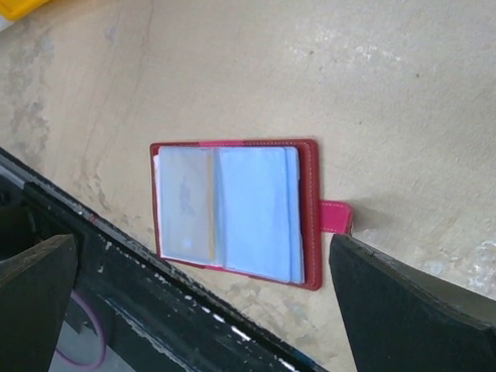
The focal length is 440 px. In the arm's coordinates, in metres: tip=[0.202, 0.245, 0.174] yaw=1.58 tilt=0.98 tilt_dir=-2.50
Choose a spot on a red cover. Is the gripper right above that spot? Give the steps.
Red cover: pixel (305, 144)
Where the gripper would land: (374, 198)
Offset right in the picture ~ -0.043 m
Offset up in the picture ~ 0.033 m
Picture right, in the arm's axes = (cos(yaw), sin(yaw)) = (cos(1.58), sin(1.58)) = (-0.009, 1.000)
Picture up, in the arm's axes = (-sin(yaw), cos(yaw)) = (-1.000, -0.009)
Move = offset right * picture right + offset up * picture up = -0.043 * (-0.009, 1.000) + 0.033 * (-1.000, -0.009) = (-0.033, -0.043) m
Goal = tip + move = (0.202, 0.245) + (-0.033, -0.043) = (0.169, 0.202) m
Length of the move = sqrt((-0.033)**2 + (-0.043)**2) = 0.054 m
Lined up (within 0.02 m)? 0.054 >= 0.02, so no
